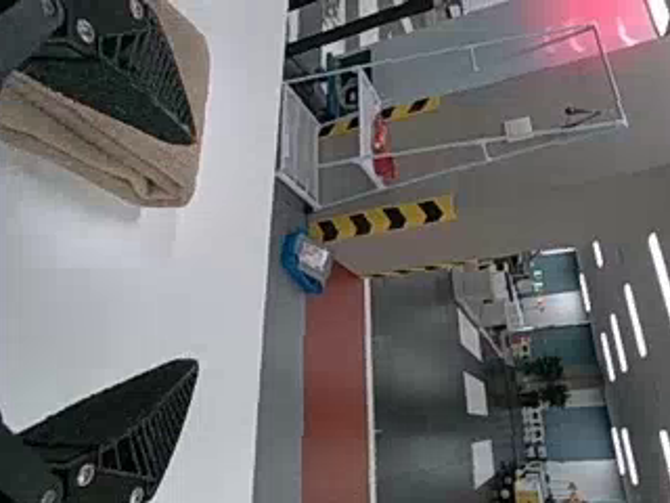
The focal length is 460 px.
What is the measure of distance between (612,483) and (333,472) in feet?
43.686

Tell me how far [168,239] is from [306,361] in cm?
198.9

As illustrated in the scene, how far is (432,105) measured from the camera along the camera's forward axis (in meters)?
2.451

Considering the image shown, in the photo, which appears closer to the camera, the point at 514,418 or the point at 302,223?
the point at 302,223

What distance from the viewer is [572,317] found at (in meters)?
12.279

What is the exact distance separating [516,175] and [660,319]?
5.529 metres

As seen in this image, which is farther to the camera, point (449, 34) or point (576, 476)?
point (576, 476)

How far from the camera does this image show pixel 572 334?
12938mm

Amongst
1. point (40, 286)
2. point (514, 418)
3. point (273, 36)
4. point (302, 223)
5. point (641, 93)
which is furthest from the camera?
point (514, 418)

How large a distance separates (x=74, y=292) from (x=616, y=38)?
2626 mm

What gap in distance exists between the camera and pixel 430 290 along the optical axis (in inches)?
208.80

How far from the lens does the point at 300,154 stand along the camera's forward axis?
2.410m

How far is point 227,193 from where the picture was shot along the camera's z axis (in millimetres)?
533

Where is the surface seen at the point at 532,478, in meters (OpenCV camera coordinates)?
(3.602, 4.137, 7.950)

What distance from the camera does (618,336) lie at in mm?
9012

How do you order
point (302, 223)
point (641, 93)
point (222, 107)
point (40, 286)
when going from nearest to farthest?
1. point (40, 286)
2. point (222, 107)
3. point (641, 93)
4. point (302, 223)

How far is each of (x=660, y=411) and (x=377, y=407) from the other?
20.744 ft

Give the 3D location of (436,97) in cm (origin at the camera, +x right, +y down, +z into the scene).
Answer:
(56.2, -84.6, 245.3)

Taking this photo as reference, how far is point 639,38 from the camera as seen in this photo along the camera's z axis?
2.086 metres

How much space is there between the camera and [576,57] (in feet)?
7.219

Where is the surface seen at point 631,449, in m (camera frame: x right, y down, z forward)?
(6.942, 4.647, 10.029)

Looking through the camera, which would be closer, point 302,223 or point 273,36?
point 273,36

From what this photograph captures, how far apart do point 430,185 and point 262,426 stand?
136.5cm
